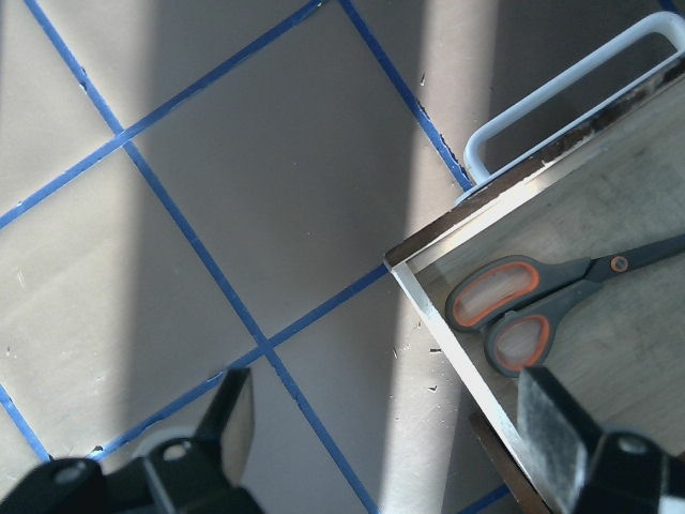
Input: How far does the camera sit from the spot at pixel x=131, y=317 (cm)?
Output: It's about 46.9 cm away.
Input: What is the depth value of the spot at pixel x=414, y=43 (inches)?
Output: Roughly 17.8 in from the viewpoint.
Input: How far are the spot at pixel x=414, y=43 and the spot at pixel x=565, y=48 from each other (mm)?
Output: About 135 mm.
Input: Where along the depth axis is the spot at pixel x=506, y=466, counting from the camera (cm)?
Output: Approximately 39.8 cm.
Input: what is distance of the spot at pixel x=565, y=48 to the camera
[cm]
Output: Looks like 44.6 cm.
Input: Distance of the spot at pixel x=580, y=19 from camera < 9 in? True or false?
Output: false
